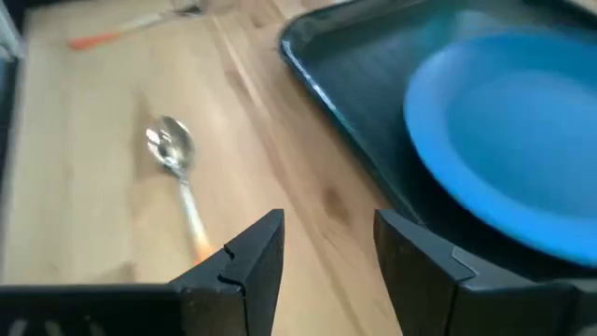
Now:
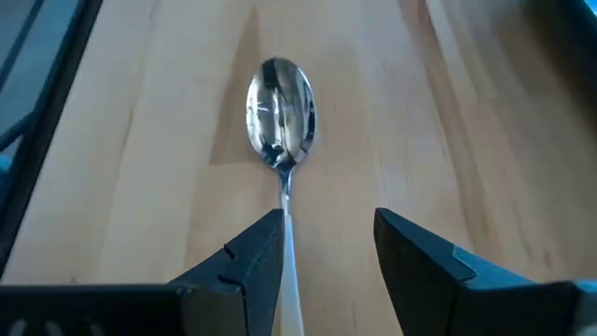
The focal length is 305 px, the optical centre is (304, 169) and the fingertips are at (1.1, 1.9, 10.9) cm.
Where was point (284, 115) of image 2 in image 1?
[174, 142]
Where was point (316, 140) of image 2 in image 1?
[196, 154]
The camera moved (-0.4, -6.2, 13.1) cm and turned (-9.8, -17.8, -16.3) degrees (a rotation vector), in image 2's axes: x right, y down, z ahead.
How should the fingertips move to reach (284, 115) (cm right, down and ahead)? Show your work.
Same point in image 1: (174, 142)
Lens distortion: small
Without the rotation = (174, 142) rotated by (9.8, 17.8, 16.3) degrees = (291, 71)
Shift in y = 71 - 115 = -44 px
Pixels from centre = 71 - 169 = -98 px
Depth = (focal length * move down - pixels from centre * move ahead) / shift = (305 * (-6.2) - (-98) * 13.1) / (-44) = (-1891 - (-1283.8)) / (-44) = -607.2 / (-44) = 13.8 cm
Right of the camera = (x - centre x) * depth / focal length = (284 - 304) * 13.8 / 305 = -0.9 cm
Down from the camera = (y - centre y) * depth / focal length = (115 - 169) * 13.8 / 305 = -2.4 cm
Offset = (right, down, depth) - fingertips = (-0.9, -2.4, 13.8) - (1.1, 1.9, 10.9) = (-2.0, -4.3, 2.9) cm
If I closed now, would that point be between the fingertips? no
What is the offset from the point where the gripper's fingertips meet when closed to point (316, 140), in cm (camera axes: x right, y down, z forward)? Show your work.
Same point in image 1: (196, 154)
Lens distortion: small
Without the rotation = (196, 154) rotated by (9.8, 17.8, 16.3) degrees = (308, 87)
Shift in y = 87 - 140 = -53 px
Pixels from centre = 87 - 169 = -82 px
Depth = (focal length * move down - pixels from centre * move ahead) / shift = (305 * (-6.2) - (-82) * 13.1) / (-53) = (-1891 - (-1074.2)) / (-53) = -816.8 / (-53) = 15.4 cm
Right of the camera = (x - centre x) * depth / focal length = (316 - 304) * 15.4 / 305 = 0.6 cm
Down from the camera = (y - centre y) * depth / focal length = (140 - 169) * 15.4 / 305 = -1.5 cm
Offset = (right, down, depth) - fingertips = (0.6, -1.5, 15.4) - (1.1, 1.9, 10.9) = (-0.5, -3.4, 4.5) cm
If I closed now, would that point be between the fingertips? no
